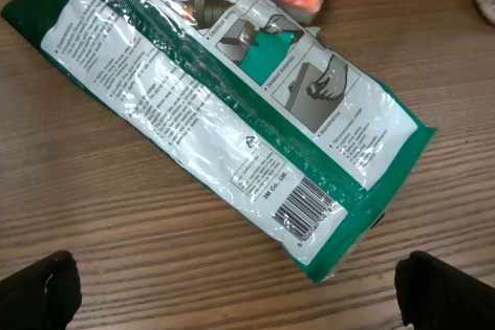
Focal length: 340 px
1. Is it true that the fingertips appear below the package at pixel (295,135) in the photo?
yes
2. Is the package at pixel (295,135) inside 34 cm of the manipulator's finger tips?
yes
